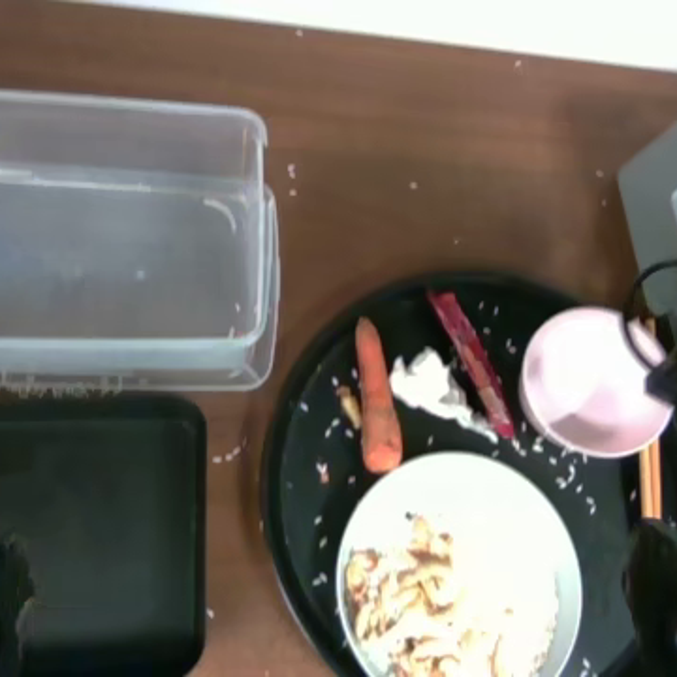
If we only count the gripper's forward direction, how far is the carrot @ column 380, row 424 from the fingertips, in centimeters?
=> 32.0 centimeters along the approach axis.
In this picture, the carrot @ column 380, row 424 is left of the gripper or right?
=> Looks like right.
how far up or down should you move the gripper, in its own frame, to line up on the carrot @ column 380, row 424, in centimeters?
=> For the arm to point straight at the carrot @ column 380, row 424, its up/down shift in gripper coordinates is 19.1 centimeters down.
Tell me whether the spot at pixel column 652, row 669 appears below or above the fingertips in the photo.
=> In the photo, the spot at pixel column 652, row 669 is below the fingertips.
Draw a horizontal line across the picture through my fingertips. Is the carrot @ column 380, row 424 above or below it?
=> The carrot @ column 380, row 424 appears above the fingertips in the picture.
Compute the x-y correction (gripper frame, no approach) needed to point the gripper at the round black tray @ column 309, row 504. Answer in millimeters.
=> To line the gripper up with the round black tray @ column 309, row 504 in its own frame, it should move 19 millimeters left and 245 millimeters down.
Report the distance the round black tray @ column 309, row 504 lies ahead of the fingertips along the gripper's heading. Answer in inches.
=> The round black tray @ column 309, row 504 is 11.4 inches ahead.
